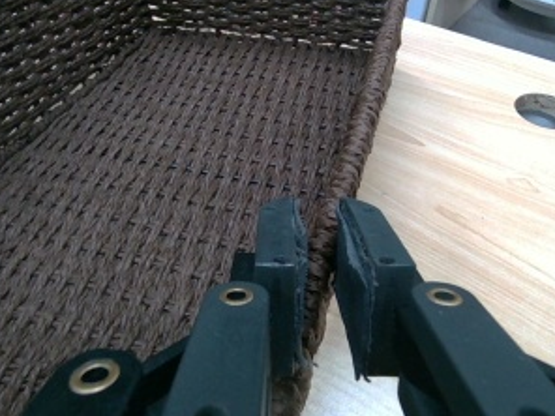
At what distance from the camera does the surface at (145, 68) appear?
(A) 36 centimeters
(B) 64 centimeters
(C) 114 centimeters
A
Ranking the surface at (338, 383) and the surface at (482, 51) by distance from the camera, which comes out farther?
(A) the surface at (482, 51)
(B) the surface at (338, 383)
A
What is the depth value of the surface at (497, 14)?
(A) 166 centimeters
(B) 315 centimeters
A
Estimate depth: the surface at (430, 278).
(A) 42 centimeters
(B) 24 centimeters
B
